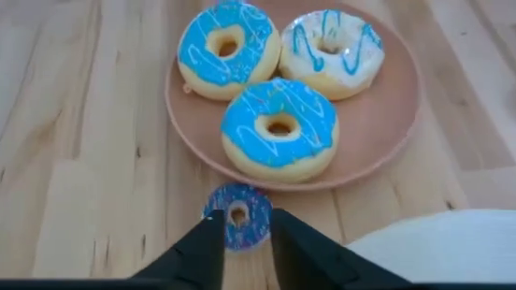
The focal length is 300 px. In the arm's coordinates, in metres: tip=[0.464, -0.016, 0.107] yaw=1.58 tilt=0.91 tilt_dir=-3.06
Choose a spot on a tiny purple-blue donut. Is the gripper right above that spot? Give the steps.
Tiny purple-blue donut: pixel (243, 210)
Going straight down, the gripper lands at: (255, 284)
Offset right in the image ≈ -0.006 m
Offset up in the image ≈ 0.043 m
Image right, in the arm's axes = (cos(yaw), sin(yaw)) = (cos(1.58), sin(1.58)) = (-0.009, 1.000)
Image up, in the arm's axes = (-sin(yaw), cos(yaw)) = (-1.000, -0.009)
Move = offset right * image right + offset up * image up = -0.006 * (-0.009, 1.000) + 0.043 * (-1.000, -0.009) = (-0.043, -0.006) m
New position = tip + move = (0.464, -0.016) + (-0.043, -0.006) = (0.421, -0.022) m
Length of the move = sqrt((-0.043)^2 + (-0.006)^2) = 0.043 m
Lined up (within 0.02 m)? 0.043 >= 0.02, so no
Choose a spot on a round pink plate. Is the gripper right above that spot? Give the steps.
Round pink plate: pixel (389, 122)
Going straight down, the gripper lands at: (255, 284)
Offset right in the image ≈ 0.111 m
Offset up in the image ≈ 0.115 m
Image right, in the arm's axes = (cos(yaw), sin(yaw)) = (cos(1.58), sin(1.58)) = (-0.009, 1.000)
Image up, in the arm's axes = (-sin(yaw), cos(yaw)) = (-1.000, -0.009)
Move = offset right * image right + offset up * image up = 0.111 * (-0.009, 1.000) + 0.115 * (-1.000, -0.009) = (-0.116, 0.110) m
New position = tip + move = (0.464, -0.016) + (-0.116, 0.110) = (0.348, 0.094) m
Length of the move = sqrt((-0.116)^2 + 0.110^2) = 0.160 m
Lined up (within 0.02 m)? 0.160 >= 0.02, so no
